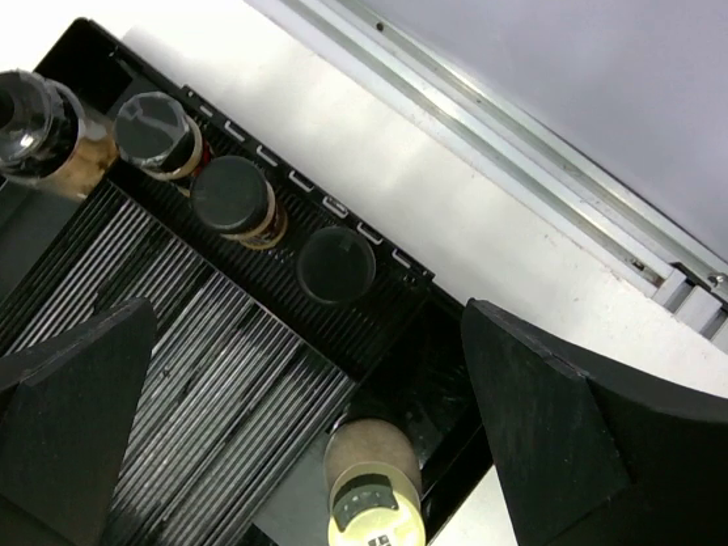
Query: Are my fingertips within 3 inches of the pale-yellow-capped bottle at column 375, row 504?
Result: no
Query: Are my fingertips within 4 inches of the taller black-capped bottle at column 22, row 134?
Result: no
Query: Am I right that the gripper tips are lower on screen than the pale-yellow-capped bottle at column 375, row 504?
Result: no
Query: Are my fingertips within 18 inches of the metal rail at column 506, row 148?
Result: yes
